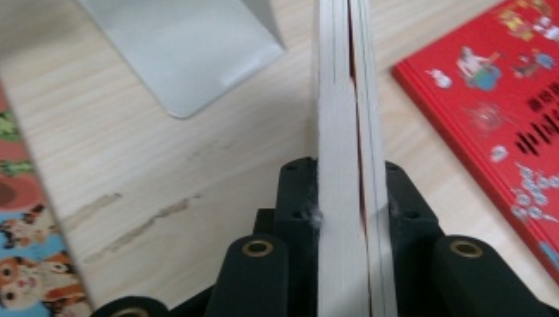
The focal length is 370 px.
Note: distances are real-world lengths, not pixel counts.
The Euclidean distance from the spot at (148,198) to the spot at (265,180) measures 7cm.
Of the spot at (265,180) and the spot at (353,224), the more distant from the viewpoint is the spot at (265,180).
Between the spot at (343,297) and the spot at (148,198), the object deeper in the scene is the spot at (148,198).
The camera sees the spot at (458,16) at a depth of 27cm.
